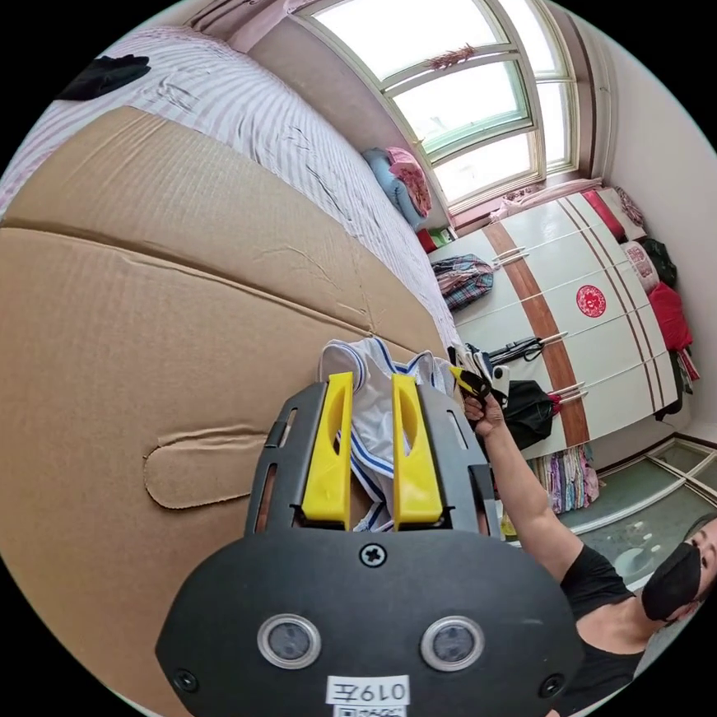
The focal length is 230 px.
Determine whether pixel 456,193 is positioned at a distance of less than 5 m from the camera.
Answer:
Yes.
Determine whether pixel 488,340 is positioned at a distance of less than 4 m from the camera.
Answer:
Yes.
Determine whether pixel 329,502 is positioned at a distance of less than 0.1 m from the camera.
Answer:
Yes.
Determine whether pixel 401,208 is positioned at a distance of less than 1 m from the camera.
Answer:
No.
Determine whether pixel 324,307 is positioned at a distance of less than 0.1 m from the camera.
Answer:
No.
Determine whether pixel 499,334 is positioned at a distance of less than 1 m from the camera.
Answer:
No.
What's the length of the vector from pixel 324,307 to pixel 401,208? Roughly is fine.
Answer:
Roughly 1.6 m.
